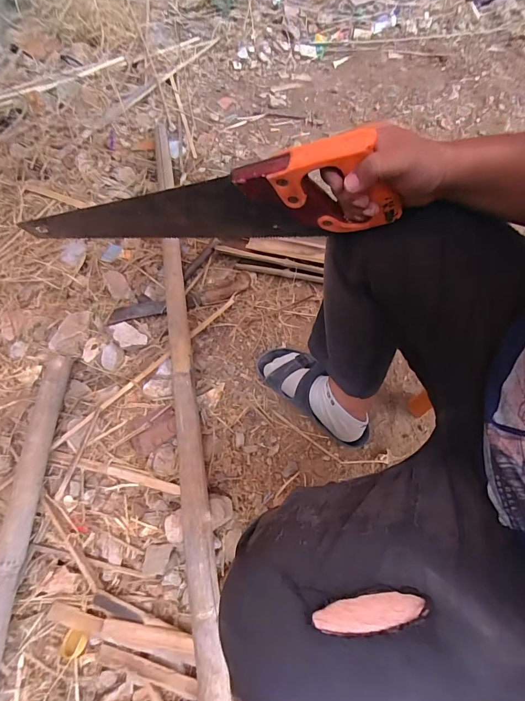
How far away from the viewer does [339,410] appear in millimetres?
655

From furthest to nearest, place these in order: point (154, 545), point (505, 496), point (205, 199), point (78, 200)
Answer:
1. point (78, 200)
2. point (154, 545)
3. point (205, 199)
4. point (505, 496)

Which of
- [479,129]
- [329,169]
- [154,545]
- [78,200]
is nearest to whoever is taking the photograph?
[329,169]

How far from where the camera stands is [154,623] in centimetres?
58.7

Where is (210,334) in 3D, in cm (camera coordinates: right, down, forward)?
(-11.6, -3.7, 86.4)

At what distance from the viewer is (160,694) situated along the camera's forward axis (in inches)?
22.43

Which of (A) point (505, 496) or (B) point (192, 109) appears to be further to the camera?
(B) point (192, 109)

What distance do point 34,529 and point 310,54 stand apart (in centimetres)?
193.1

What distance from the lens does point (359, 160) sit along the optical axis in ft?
1.071

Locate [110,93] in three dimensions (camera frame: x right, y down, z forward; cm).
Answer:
(-52.7, -90.6, 132.8)

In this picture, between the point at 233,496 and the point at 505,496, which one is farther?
the point at 233,496

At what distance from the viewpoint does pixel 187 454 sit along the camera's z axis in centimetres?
64.2

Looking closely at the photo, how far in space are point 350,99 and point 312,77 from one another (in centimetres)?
21.6

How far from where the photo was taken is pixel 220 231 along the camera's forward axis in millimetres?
492

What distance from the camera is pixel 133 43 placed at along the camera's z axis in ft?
4.964

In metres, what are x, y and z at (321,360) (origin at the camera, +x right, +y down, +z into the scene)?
(0.107, 0.018, 0.635)

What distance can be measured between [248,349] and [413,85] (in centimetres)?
136.4

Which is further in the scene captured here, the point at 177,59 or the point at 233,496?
the point at 177,59

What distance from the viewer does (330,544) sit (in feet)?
0.914

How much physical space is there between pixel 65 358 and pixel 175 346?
0.715 feet

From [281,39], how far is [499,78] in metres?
0.937

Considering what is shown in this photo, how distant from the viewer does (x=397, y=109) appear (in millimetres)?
1340

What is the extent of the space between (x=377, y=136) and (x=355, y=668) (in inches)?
16.17
